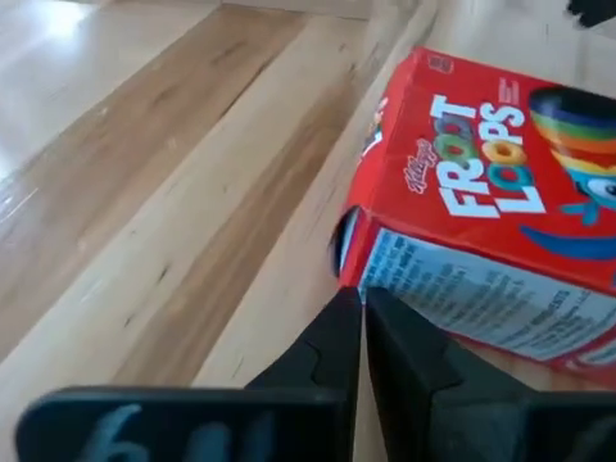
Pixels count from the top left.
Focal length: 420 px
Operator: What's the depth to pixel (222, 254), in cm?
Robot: 12.5
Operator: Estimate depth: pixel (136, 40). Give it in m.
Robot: 0.183
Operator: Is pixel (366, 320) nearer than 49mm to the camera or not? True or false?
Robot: False
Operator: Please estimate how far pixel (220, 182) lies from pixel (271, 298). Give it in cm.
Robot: 4.6
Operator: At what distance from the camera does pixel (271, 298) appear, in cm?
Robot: 11.8
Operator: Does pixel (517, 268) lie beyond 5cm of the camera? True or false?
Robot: True
